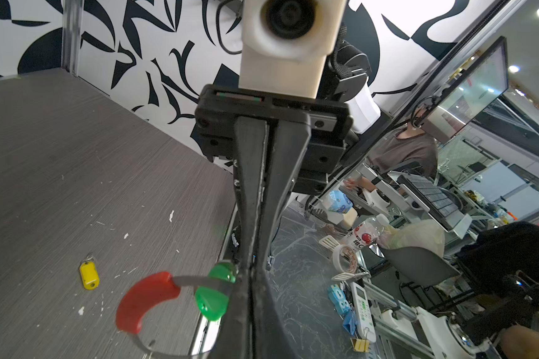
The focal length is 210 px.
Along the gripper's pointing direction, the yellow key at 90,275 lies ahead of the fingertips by 18.9 centimetres.
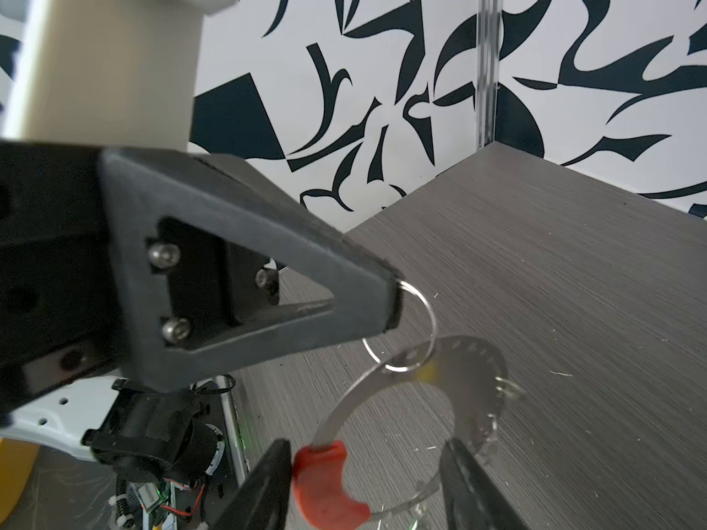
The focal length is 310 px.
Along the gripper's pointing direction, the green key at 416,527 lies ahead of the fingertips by 10.2 centimetres.
